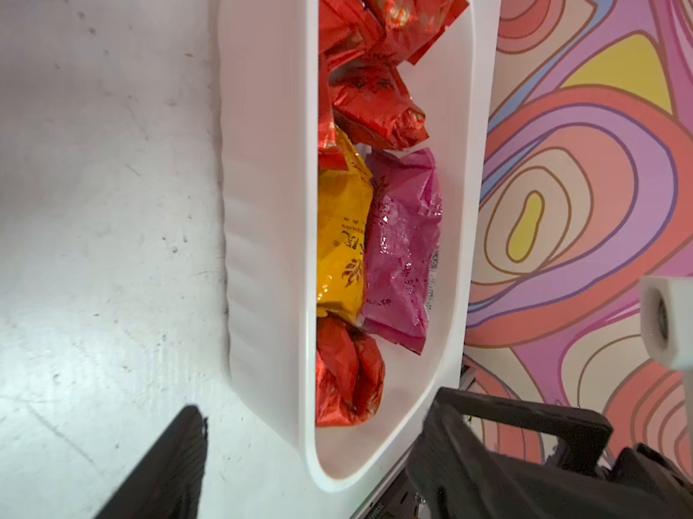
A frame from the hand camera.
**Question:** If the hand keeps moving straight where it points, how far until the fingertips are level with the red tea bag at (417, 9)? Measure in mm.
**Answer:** 164 millimeters

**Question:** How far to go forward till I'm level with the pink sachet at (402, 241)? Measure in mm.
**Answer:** 161 millimeters

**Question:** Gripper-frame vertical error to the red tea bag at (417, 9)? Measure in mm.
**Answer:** up by 78 millimeters

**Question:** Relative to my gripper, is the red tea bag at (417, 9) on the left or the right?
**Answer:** right

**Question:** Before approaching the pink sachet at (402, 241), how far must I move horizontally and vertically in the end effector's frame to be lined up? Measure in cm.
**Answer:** right by 5.8 centimeters, down by 5.2 centimeters

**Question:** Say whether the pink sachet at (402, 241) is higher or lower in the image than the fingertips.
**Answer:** higher

